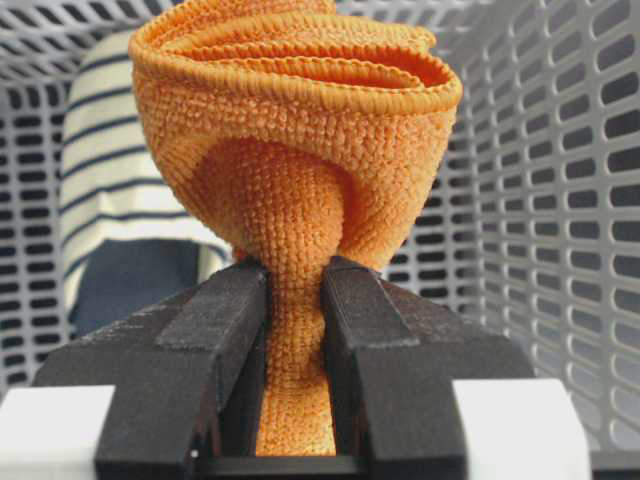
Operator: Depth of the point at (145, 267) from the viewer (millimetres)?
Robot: 402
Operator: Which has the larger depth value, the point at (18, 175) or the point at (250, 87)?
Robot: point at (18, 175)
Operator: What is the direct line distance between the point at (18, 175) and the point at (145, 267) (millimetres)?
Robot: 128
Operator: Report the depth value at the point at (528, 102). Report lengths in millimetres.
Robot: 383
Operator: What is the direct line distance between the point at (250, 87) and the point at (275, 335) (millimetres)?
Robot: 59
